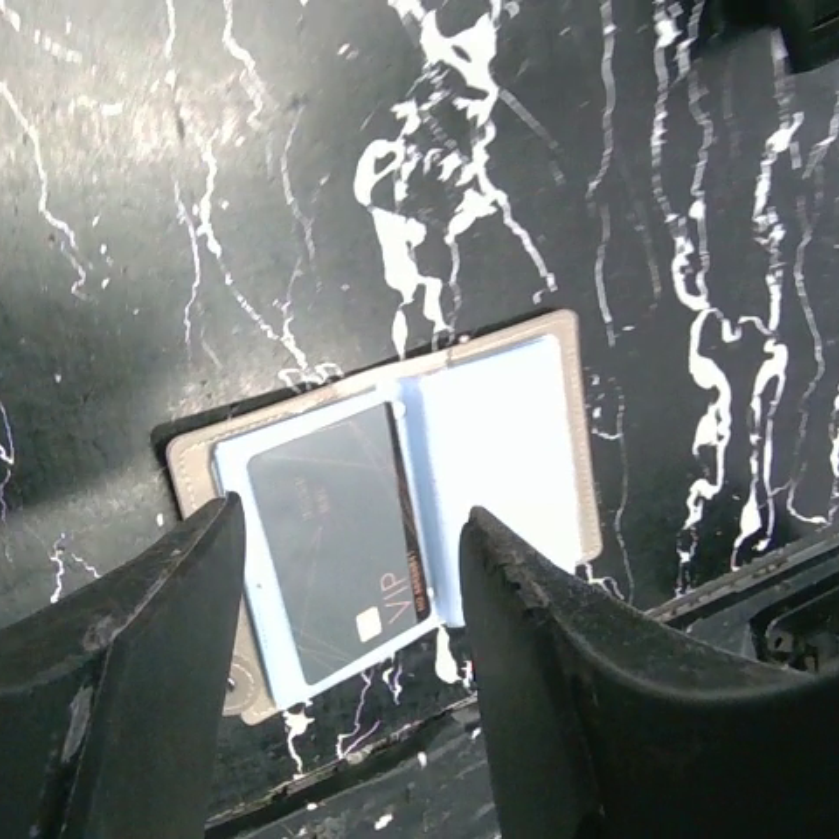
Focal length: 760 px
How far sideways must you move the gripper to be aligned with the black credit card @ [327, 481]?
Looks like 0.3 inches left.
